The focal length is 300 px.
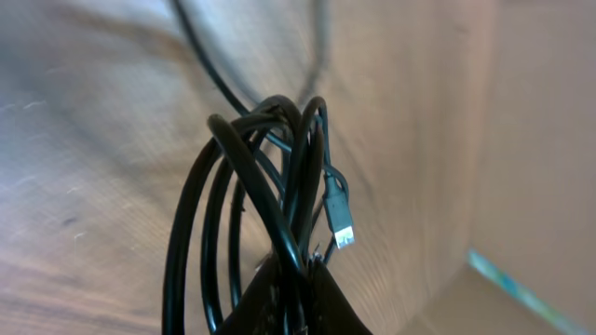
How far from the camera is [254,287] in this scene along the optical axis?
7.2 cm

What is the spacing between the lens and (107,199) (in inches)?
8.56

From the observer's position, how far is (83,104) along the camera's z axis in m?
0.183

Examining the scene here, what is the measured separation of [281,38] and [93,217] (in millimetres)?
193

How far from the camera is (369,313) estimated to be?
0.617 metres

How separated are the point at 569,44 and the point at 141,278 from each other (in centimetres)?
52.6

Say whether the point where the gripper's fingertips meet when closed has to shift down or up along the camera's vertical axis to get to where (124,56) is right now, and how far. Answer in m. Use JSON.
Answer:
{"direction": "up", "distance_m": 0.102}

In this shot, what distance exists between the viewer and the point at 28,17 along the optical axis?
0.153m

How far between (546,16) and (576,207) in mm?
315

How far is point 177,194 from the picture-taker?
24.7 centimetres

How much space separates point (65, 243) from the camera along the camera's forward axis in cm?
21.5

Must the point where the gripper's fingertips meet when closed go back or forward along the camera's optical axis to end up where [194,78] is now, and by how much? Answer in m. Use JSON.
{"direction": "forward", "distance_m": 0.118}

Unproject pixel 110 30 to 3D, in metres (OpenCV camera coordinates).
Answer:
(-0.110, -0.080, 0.174)

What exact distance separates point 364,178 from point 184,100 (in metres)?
0.245

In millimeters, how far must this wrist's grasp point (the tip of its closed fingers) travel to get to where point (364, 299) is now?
534

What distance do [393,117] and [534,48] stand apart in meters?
0.212

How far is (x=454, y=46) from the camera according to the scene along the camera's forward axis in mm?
367

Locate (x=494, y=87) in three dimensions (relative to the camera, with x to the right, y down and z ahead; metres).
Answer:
(0.302, -0.124, 0.463)

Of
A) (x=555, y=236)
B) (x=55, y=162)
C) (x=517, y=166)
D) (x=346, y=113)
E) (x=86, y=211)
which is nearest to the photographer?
(x=55, y=162)

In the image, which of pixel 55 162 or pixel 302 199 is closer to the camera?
pixel 302 199

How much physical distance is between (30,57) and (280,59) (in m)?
0.156

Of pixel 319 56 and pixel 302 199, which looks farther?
pixel 319 56

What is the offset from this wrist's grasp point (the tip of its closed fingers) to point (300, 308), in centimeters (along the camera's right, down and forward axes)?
(0.1, 0.4, -1.5)

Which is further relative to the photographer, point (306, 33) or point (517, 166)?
point (517, 166)

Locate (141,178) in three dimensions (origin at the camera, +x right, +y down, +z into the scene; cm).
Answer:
(-11.7, 0.8, 22.4)

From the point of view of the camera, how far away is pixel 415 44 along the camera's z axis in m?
0.325

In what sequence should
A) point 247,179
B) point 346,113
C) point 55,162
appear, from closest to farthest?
point 247,179 < point 55,162 < point 346,113
